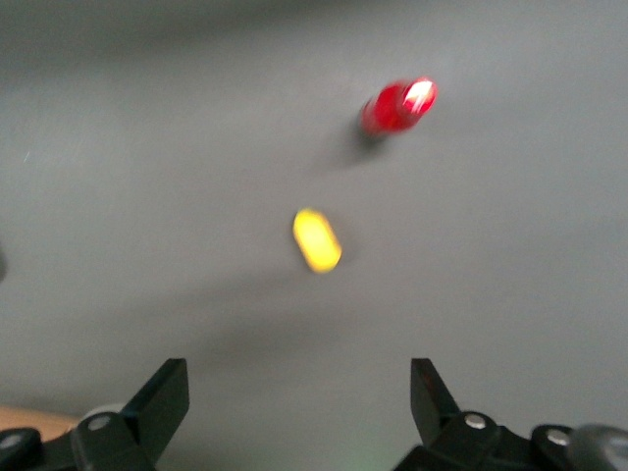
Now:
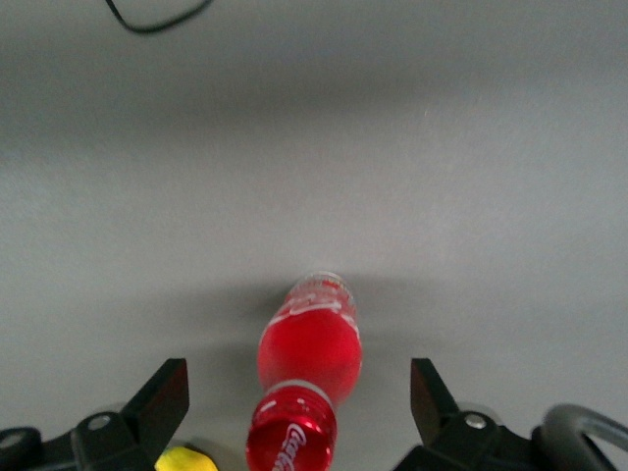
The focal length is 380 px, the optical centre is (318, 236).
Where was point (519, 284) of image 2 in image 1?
[485, 95]
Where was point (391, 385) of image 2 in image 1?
[419, 162]
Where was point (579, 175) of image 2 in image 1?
[514, 28]
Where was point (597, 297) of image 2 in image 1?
[526, 99]
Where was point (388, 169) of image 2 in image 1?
[409, 34]
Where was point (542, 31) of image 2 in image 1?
out of view
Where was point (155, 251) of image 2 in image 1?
[278, 98]
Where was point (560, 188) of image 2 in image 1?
[504, 37]
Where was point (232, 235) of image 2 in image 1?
[323, 83]
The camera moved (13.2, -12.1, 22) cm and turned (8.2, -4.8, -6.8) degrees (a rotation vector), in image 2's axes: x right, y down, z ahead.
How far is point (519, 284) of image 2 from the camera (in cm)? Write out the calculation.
In image 1: (485, 95)
Lens distortion: small
Corrected for the turn = (485, 95) rotated by (-8.2, 4.8, 6.8) degrees = (530, 172)
Shift in y = 172 - 284 = -112 px
Pixels from centre = 172 - 236 = -64 px
Depth = (focal length * move down - pixels from centre * move ahead) / shift = (380 * (-12.1) - (-64) * 22) / (-112) = (-4598 - (-1408)) / (-112) = -3190 / (-112) = 28.5 cm
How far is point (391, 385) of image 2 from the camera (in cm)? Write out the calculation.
In image 1: (419, 162)
Lens distortion: small
Corrected for the turn = (419, 162) rotated by (-8.2, 4.8, 6.8) degrees = (457, 230)
Shift in y = 230 - 385 = -155 px
Pixels from centre = 230 - 236 = -6 px
Depth = (focal length * move down - pixels from centre * move ahead) / shift = (380 * (-12.1) - (-6) * 22) / (-155) = (-4598 - (-132)) / (-155) = -4466 / (-155) = 28.8 cm
